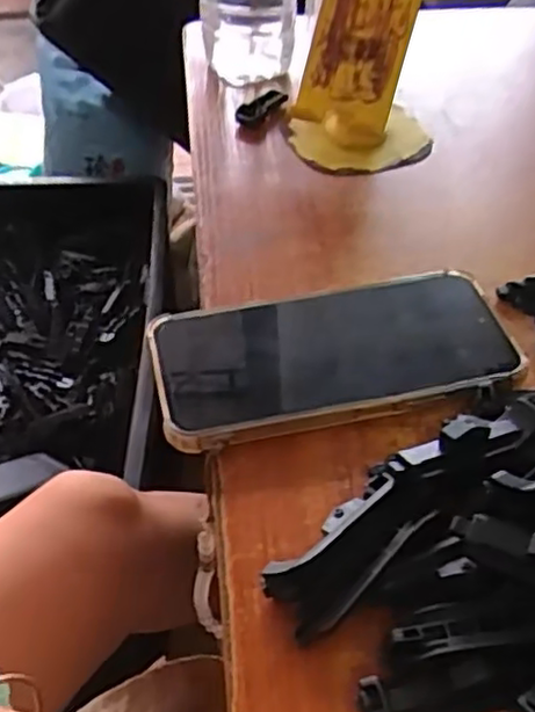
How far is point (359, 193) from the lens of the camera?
0.490 m

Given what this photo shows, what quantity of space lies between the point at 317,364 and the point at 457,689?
0.520 ft

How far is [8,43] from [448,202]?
1989 mm

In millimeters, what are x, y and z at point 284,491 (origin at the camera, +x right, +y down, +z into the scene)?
(7, 57, 324)

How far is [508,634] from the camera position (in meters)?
0.257

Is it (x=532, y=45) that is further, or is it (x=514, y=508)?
(x=532, y=45)

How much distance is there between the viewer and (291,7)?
0.562 meters

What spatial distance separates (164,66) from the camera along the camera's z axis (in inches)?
34.34

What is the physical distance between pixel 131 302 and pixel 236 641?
0.687m

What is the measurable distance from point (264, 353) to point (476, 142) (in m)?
0.257

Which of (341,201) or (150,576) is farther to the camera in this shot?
(341,201)

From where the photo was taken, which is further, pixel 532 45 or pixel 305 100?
pixel 532 45

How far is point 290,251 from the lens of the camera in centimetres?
44.0

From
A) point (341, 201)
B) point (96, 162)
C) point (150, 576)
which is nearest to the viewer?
point (150, 576)

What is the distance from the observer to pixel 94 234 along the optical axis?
1018 millimetres

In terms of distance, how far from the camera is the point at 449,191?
49.0cm

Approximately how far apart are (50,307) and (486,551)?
0.749 meters

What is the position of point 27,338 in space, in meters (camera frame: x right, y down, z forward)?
(-0.273, -0.020, 0.883)

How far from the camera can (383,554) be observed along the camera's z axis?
0.281 m

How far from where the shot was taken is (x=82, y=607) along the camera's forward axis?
1.290 feet

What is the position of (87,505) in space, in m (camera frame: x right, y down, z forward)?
(-0.098, 0.081, 0.416)

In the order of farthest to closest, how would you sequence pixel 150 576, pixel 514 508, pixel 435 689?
1. pixel 150 576
2. pixel 514 508
3. pixel 435 689

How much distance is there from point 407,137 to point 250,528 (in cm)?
31.9
